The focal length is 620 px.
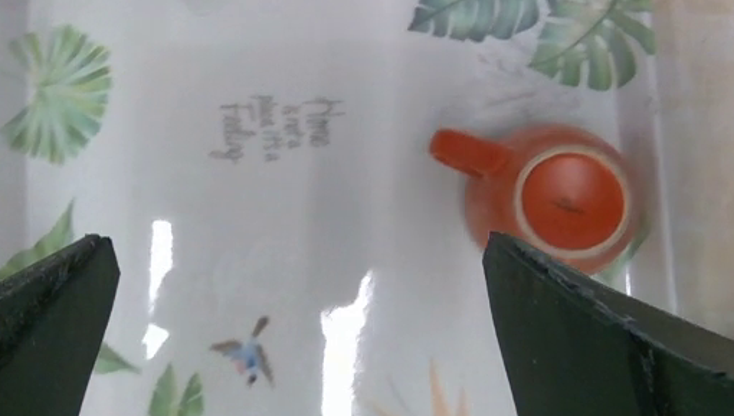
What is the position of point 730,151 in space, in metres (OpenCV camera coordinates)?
(0.148, -0.023, 0.264)

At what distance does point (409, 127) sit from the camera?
0.28 m

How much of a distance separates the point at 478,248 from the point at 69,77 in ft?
0.71

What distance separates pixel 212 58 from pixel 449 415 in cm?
19.3

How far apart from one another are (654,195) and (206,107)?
0.20 metres

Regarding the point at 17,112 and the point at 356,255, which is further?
the point at 17,112

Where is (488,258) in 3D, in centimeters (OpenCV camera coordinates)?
(2.9, 1.2, 15.4)

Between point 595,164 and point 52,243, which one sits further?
point 52,243

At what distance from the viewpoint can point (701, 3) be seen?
267 millimetres

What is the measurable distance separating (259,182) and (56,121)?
0.377ft

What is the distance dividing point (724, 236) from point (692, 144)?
0.04 meters

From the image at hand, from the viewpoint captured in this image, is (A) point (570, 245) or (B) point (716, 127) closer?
(A) point (570, 245)

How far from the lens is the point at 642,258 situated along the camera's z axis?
26.1 centimetres

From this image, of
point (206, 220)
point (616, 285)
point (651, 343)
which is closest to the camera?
point (651, 343)

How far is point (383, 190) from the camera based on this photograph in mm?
277

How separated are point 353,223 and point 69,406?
0.17m

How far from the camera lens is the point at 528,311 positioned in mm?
125

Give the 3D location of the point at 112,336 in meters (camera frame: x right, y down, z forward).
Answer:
(-0.123, 0.062, 0.297)

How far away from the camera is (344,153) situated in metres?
0.28

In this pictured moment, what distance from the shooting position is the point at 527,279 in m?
0.13

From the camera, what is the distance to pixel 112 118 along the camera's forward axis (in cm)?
29.8

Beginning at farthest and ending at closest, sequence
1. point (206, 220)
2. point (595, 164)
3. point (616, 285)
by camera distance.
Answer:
1. point (206, 220)
2. point (616, 285)
3. point (595, 164)

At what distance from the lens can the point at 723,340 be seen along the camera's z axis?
0.296 ft
